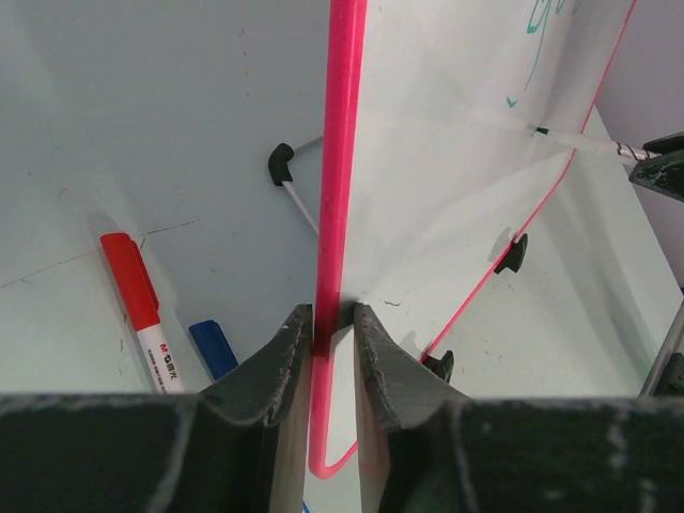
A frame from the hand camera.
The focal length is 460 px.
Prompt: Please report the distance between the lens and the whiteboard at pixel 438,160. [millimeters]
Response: 160

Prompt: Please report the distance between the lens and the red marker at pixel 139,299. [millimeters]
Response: 195

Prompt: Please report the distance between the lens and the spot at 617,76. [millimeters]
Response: 717

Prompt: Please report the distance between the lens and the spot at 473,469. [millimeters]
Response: 32

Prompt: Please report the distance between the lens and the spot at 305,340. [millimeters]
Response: 115

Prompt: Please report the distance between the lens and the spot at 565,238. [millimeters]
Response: 497

